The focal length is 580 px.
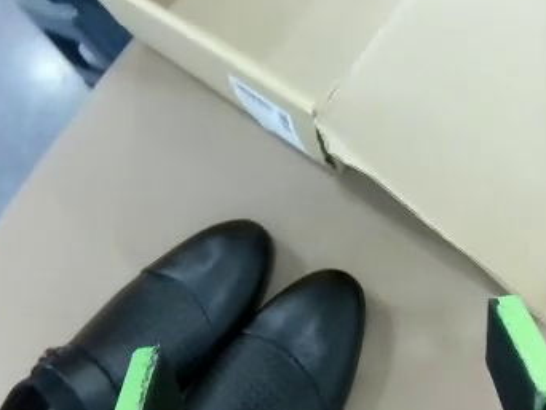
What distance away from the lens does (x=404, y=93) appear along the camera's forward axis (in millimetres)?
308

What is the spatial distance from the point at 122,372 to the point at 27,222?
195 millimetres

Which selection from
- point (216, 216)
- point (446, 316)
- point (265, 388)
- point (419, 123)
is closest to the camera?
point (419, 123)

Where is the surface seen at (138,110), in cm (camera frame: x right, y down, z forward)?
(-11.1, -7.8, 46.7)

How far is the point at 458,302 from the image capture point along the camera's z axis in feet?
1.25

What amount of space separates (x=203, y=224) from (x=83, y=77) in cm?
131.0

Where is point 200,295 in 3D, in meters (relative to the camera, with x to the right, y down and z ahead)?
(-0.047, 0.060, 0.377)

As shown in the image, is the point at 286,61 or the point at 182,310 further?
the point at 286,61

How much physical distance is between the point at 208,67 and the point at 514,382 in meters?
0.32

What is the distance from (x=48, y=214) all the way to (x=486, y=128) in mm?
349

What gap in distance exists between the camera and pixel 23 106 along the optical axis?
164.6 centimetres

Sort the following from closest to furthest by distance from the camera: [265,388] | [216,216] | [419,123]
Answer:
[419,123] < [265,388] < [216,216]

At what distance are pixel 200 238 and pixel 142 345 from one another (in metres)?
0.09

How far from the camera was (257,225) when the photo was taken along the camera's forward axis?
0.41 m

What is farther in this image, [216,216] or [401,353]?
[216,216]

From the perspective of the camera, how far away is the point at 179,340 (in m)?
0.36

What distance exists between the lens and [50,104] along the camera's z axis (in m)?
1.62

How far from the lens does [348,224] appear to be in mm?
409

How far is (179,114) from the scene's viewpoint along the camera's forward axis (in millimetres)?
458

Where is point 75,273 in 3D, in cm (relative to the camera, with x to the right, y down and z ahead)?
(-15.9, 5.6, 44.8)

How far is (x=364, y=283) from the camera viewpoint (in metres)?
0.40

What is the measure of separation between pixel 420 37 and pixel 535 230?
0.15 m

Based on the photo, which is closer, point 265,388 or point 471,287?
point 265,388
